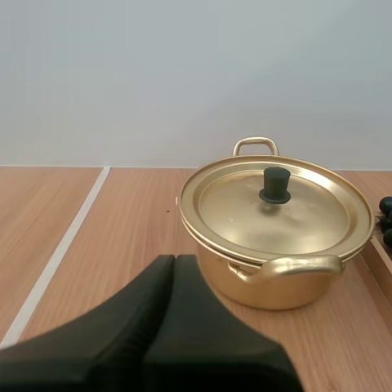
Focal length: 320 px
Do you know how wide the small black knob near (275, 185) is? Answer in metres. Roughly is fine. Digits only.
0.02
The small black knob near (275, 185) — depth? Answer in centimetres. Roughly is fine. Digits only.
27
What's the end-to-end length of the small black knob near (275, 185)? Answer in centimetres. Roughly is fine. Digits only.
3
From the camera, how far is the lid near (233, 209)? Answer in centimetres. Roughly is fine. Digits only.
27
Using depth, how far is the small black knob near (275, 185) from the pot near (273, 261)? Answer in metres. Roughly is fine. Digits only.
0.09
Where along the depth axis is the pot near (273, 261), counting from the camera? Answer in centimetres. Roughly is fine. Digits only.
20
